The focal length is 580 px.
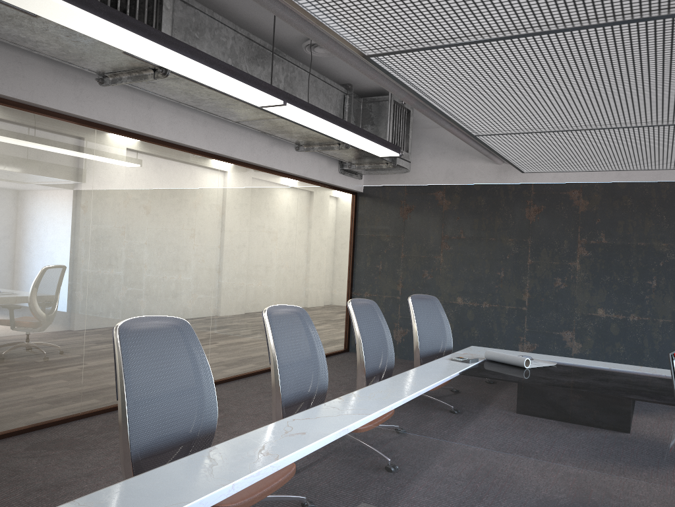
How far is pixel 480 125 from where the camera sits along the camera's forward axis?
3.67 metres

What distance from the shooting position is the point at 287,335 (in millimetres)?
3078

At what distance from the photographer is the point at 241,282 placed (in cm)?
661

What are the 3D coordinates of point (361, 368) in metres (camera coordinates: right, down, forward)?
(0.15, 0.74, 3.74)

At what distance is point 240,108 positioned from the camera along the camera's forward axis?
504 cm

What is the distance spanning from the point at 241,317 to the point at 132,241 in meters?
1.80

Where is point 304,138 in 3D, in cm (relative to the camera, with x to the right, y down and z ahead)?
(-35, -122, 622)

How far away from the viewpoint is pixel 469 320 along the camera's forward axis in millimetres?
8057

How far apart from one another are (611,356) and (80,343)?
600 centimetres

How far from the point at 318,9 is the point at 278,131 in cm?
388

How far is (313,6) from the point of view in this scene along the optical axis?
204 centimetres

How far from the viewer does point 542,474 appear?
1986mm

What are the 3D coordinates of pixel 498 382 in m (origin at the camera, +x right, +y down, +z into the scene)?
(0.96, 0.77, 3.49)

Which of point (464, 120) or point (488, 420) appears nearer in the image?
point (488, 420)

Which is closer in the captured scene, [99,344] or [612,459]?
[612,459]

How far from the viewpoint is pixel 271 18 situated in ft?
15.6

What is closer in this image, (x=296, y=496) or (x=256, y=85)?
(x=296, y=496)

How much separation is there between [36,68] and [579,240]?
6.24 metres

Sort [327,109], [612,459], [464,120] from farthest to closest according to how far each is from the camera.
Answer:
[327,109] > [464,120] > [612,459]

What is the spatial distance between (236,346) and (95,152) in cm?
271

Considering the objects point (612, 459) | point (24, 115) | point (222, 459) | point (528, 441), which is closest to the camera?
point (222, 459)

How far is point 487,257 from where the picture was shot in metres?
7.96

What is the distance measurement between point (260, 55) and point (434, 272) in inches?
172
